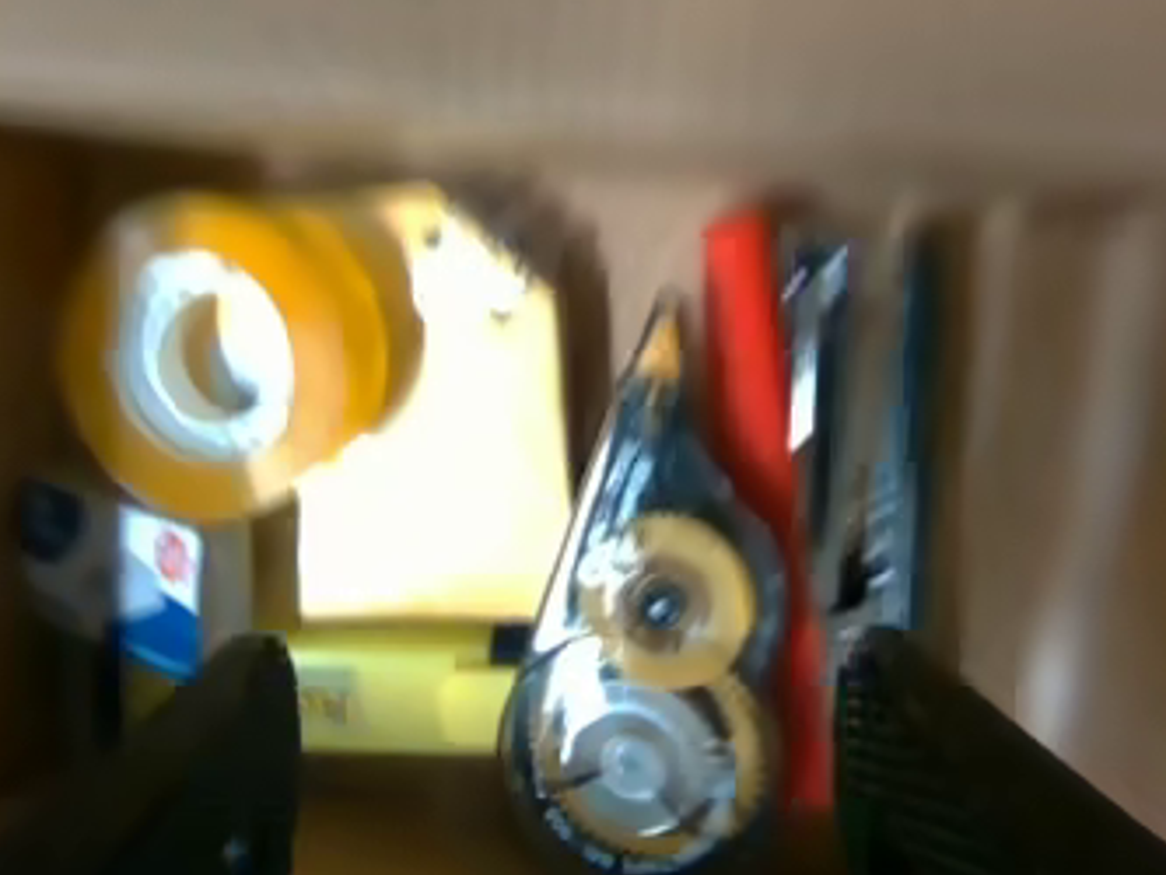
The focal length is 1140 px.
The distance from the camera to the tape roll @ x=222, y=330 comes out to 20.9 centimetres.
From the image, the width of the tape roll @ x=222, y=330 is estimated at 6.0 centimetres.
